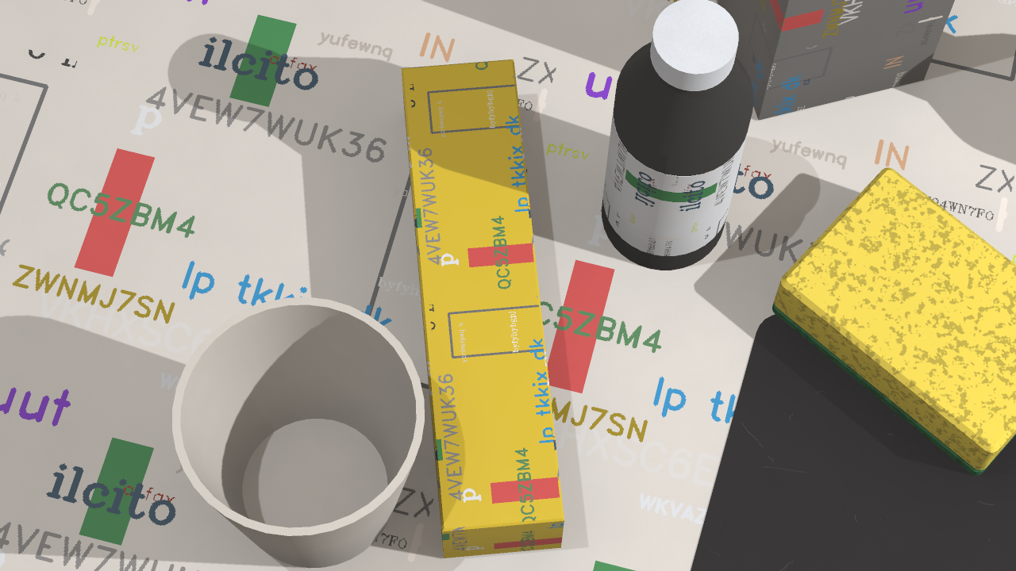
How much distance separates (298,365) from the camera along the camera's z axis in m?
0.855

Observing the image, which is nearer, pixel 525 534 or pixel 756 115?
pixel 525 534

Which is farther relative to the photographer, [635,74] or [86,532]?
[86,532]

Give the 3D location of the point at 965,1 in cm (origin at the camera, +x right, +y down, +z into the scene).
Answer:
(19.6, -12.1, 97.1)

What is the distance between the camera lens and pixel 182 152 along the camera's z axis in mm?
940

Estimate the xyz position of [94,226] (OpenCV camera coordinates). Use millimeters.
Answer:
(-169, -24, 927)

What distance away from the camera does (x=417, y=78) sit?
91.1 cm

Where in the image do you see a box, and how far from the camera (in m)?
(481, 311), 0.873 m

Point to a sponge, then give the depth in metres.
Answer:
(914, 316), 0.882 metres

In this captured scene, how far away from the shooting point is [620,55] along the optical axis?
95.9 cm

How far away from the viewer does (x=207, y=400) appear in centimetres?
82.8

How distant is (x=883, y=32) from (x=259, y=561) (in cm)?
32.2

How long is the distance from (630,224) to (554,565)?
137 mm

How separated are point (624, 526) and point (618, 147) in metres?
0.149

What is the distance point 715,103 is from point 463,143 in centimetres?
13.0

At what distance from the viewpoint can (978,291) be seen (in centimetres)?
88.6

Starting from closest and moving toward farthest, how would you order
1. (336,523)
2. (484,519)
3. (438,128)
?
1. (336,523)
2. (484,519)
3. (438,128)

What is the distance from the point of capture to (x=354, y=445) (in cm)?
88.8

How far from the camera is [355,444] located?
889 mm
